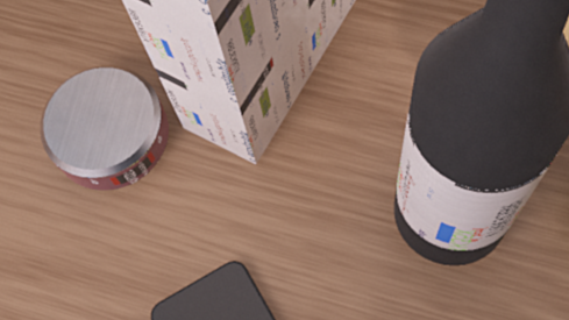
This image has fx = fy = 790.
> How far into the scene is the can seen at (105, 128), counting from the camera in cm? Format: JSON
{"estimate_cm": 53.5}
> camera to the bottle seen at (498, 89) distance pls
Give it in cm. Format: JSON
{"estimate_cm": 31.7}
> Find the distance between the can seen at (105, 128) and the bottle seen at (498, 89). Give it in cm. Format: JSON
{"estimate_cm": 30.2}
> Is the spot at (144, 64) at a shallower depth than the spot at (497, 61)? Format: JSON
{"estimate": false}
